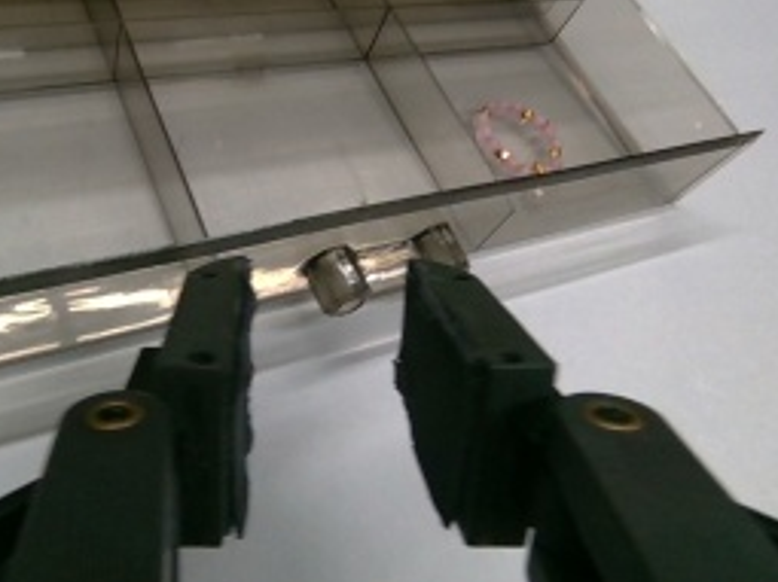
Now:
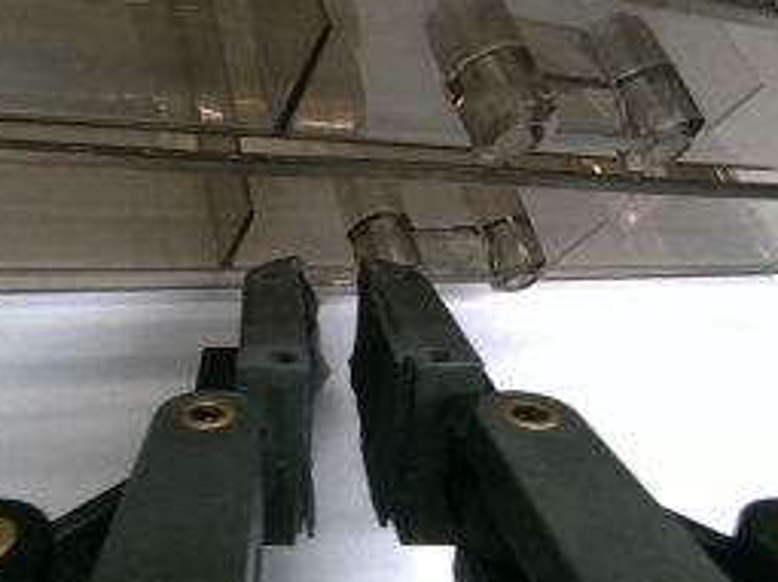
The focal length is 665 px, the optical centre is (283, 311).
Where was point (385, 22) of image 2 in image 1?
out of view
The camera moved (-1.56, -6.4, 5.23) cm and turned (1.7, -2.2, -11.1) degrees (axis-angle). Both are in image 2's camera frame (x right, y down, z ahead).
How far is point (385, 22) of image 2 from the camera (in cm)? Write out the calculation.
Same point in image 1: out of view, so can't triangulate
Depth ≈ 7.3 cm
